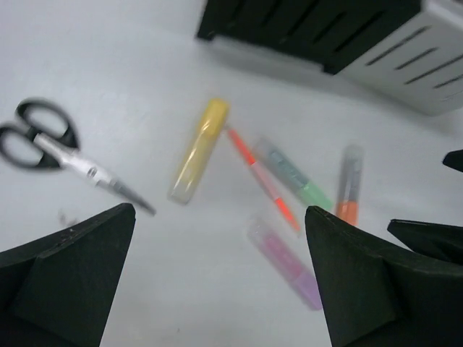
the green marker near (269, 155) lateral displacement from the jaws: 5.1 cm right
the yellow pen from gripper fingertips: 16.2 cm
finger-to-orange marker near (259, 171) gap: 17.8 cm
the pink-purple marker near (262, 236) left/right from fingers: 4.3 cm right
